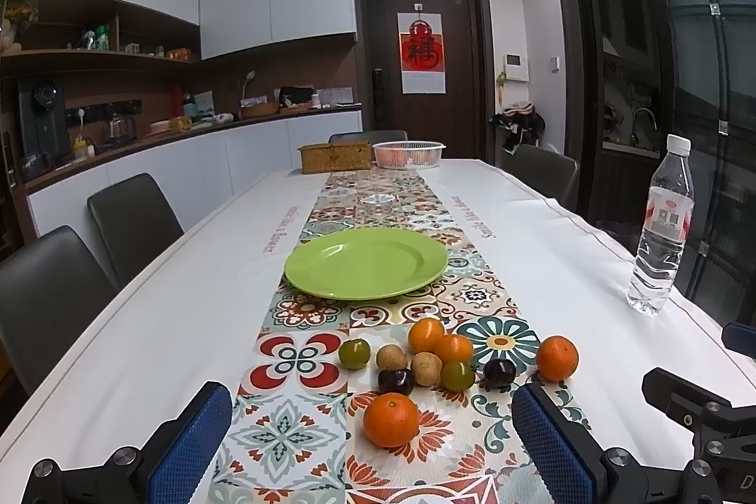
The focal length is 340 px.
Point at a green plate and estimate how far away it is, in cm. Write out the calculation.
Location: (368, 263)
Edges: (285, 263), (446, 263)
Apparent size = 446 − 285 = 161 px
Real size ≈ 21.4 cm
Depth = focal length × real size / apparent size = 340 × 21.4 / 161 = 45.2 cm
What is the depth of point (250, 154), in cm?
198.5
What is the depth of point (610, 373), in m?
0.258
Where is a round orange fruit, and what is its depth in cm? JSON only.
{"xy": [558, 355], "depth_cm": 25.1}
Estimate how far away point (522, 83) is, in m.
2.009
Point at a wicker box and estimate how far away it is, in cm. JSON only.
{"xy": [340, 155], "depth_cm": 113.6}
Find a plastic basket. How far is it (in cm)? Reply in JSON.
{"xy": [392, 155], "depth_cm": 111.2}
